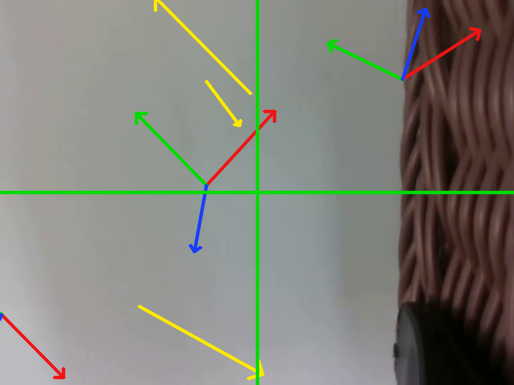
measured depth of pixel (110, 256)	22.7 centimetres
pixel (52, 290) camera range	21.9 centimetres
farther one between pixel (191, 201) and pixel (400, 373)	Pixel (191, 201)
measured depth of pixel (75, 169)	21.8 centimetres
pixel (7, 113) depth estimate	20.7 centimetres
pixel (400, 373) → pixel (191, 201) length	14.8 centimetres
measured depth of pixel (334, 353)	28.0 centimetres
